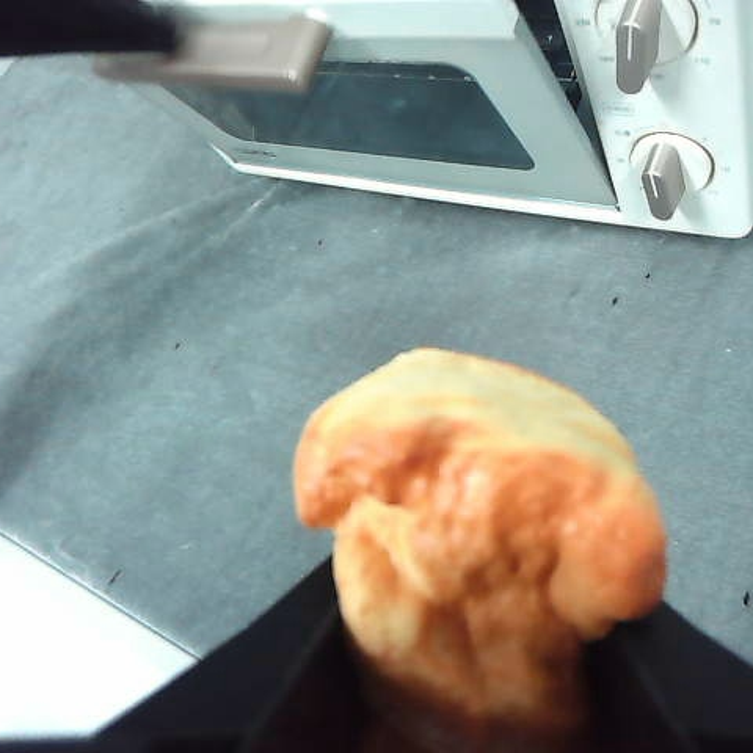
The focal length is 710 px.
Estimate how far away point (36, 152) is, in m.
0.675
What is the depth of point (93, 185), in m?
0.615
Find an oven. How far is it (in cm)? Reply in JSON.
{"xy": [705, 143], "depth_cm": 29.3}
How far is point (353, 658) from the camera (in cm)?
8.8
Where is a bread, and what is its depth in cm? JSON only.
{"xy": [476, 510], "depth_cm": 7.5}
